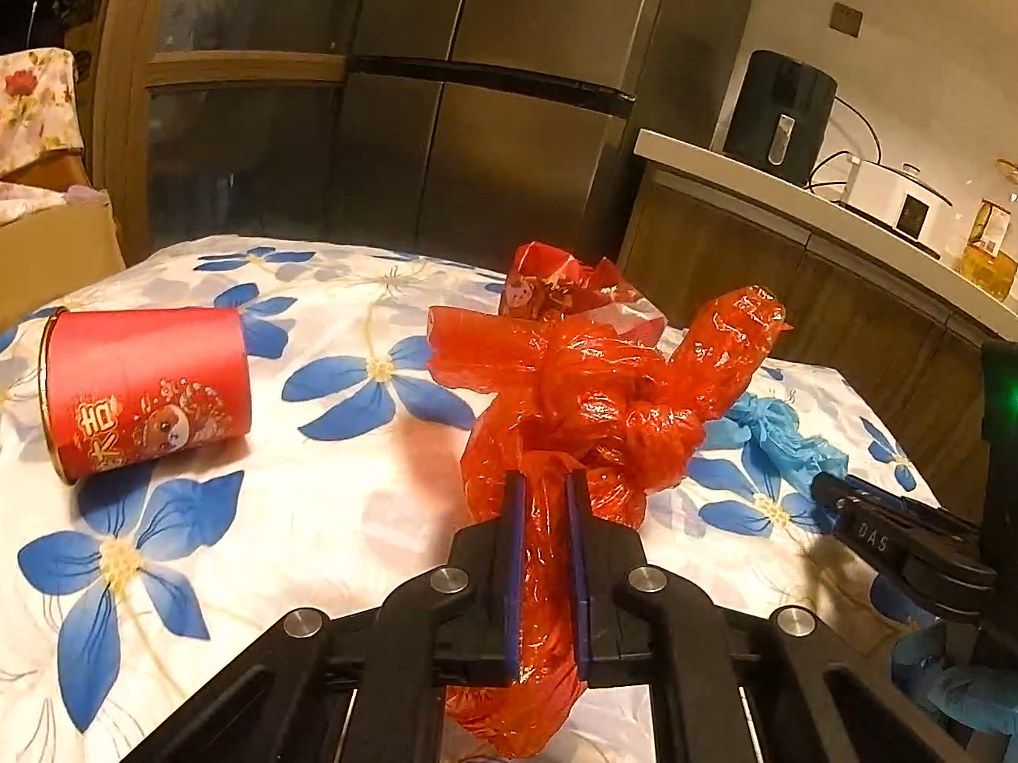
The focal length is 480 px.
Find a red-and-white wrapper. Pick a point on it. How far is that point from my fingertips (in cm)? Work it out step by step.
Where the fingertips would meet: at (545, 496), depth ≈ 13.1 cm
Red-and-white wrapper: at (551, 285), depth ≈ 23.5 cm
Forward = object depth - fingertip depth = 23.5 - 13.1 = 10.4 cm
Right of the fingertips ≈ 0.3 cm
Down from the fingertips ≈ -7.7 cm
Straight-line distance = √(forward² + right² + down²) = √(10.4² + 0.3² + (-7.7)²) = 12.9 cm
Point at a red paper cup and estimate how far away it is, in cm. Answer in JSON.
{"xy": [132, 384], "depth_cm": 11.5}
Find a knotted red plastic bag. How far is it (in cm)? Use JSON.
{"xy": [590, 398], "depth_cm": 12.8}
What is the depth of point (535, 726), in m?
0.081
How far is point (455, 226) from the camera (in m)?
0.888
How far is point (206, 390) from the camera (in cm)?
13.8
